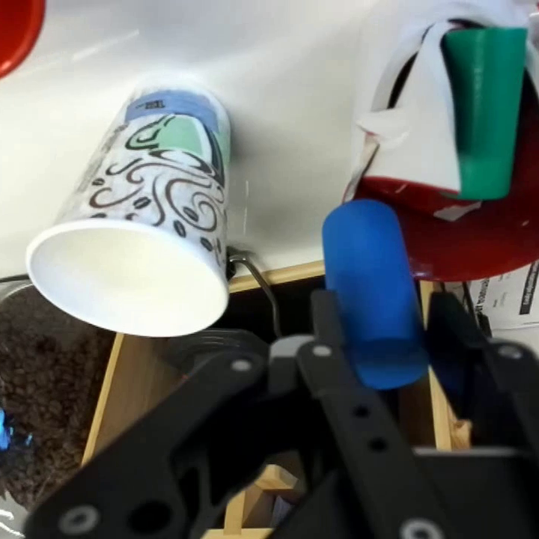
the broken mug @ [536, 202] → the green block @ [486, 112] length: 2 in
the patterned paper cup @ [150, 225] major axis length: 5 in
grip width for the patterned paper cup @ [150, 225]: 3 in
depth reading for the green block @ [486, 112]: 8 in
the blue block @ [371, 278] depth from viewpoint: 7 in
range to the patterned paper cup @ [150, 225]: 8 in
